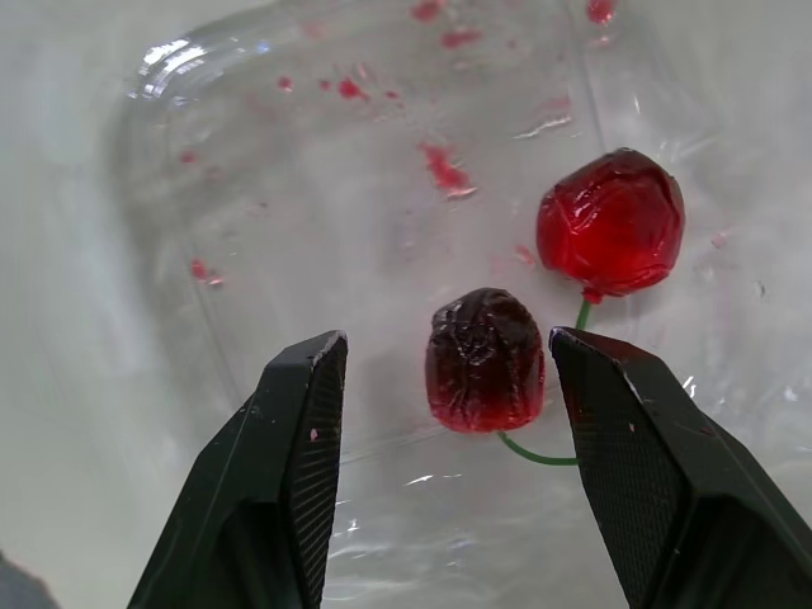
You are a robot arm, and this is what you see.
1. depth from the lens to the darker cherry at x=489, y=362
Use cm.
9.8 cm.
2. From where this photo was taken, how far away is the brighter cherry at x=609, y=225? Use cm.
10.0 cm.
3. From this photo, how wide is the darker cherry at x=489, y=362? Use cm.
2.5 cm.
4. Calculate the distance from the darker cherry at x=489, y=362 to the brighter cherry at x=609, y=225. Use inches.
1.5 in.
